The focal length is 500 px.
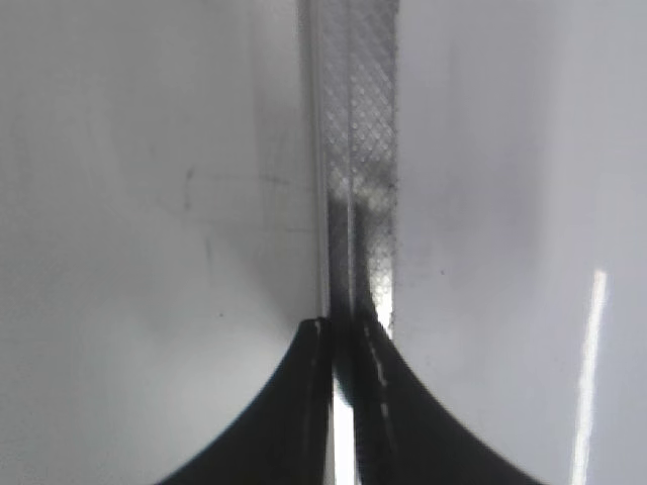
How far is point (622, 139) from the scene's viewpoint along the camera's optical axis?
0.120 m

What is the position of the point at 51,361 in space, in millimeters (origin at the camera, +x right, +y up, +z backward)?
(-67, -33, -123)

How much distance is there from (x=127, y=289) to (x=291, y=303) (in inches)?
1.56

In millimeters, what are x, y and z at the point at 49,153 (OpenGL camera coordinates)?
(-61, 16, -111)

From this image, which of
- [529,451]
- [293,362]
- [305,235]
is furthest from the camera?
[529,451]

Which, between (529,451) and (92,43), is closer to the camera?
(92,43)

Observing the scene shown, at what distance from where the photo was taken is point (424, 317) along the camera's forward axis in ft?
0.415

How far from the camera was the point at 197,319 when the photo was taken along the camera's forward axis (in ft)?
0.407

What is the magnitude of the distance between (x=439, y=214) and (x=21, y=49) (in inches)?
3.87

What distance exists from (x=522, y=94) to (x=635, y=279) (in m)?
0.059

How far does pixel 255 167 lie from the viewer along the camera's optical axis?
11.6 centimetres

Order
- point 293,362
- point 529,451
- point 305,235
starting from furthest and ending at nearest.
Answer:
1. point 529,451
2. point 305,235
3. point 293,362

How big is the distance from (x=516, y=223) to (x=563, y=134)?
23mm

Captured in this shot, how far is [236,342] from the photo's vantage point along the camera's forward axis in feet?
0.416

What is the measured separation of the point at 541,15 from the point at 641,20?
0.95 inches

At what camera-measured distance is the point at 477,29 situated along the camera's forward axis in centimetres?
10.9

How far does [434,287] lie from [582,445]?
0.068 meters

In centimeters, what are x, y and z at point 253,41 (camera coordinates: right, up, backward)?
(-1.5, 4.0, -10.9)

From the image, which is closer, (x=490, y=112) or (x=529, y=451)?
(x=490, y=112)

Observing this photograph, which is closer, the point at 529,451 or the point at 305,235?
the point at 305,235

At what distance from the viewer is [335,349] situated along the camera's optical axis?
0.358ft

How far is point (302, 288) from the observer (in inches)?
4.90

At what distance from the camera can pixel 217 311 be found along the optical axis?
0.124 metres
